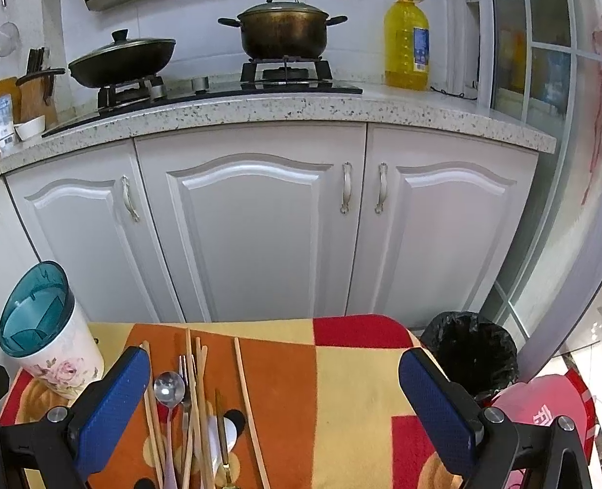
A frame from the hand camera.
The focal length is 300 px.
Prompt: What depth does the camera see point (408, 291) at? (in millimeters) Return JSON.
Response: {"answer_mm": 741}

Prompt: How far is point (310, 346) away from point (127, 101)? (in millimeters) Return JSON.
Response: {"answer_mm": 782}

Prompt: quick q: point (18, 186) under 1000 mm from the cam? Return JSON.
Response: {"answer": true}

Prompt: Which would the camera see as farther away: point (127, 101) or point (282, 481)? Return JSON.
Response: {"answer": "point (127, 101)"}

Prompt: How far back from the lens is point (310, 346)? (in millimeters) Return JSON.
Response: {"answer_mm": 363}

